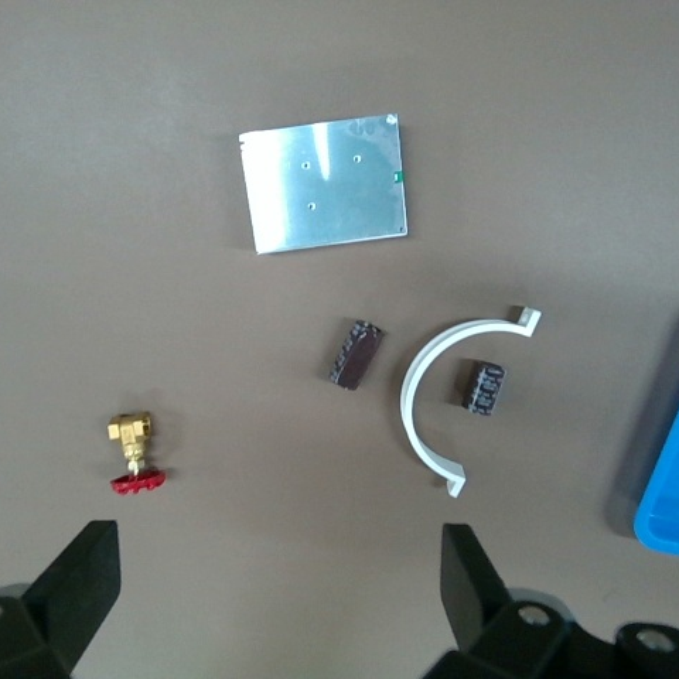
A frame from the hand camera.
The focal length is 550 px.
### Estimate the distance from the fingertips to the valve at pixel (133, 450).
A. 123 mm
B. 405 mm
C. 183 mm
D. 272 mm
B. 405 mm

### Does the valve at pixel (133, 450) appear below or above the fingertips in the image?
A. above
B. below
A. above

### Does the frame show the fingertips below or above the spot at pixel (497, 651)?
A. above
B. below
A. above

